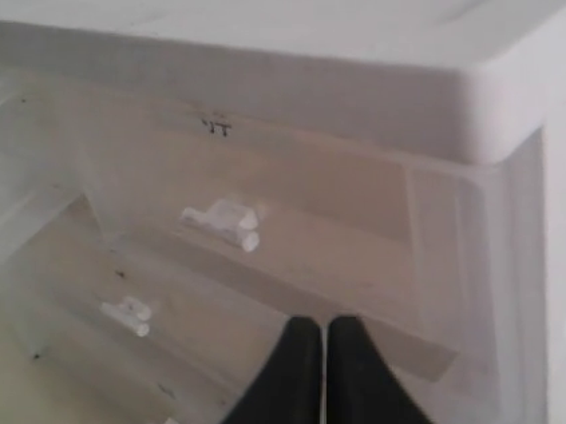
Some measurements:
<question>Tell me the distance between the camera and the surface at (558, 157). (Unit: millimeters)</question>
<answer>142</answer>
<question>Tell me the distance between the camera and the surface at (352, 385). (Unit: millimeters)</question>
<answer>91</answer>
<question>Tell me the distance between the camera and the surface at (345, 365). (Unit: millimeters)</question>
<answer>96</answer>
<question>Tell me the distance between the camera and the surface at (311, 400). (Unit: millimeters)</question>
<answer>89</answer>
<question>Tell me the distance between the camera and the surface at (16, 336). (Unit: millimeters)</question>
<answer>463</answer>
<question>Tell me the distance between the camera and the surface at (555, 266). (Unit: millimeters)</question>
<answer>155</answer>
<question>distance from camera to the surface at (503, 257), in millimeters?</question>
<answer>151</answer>
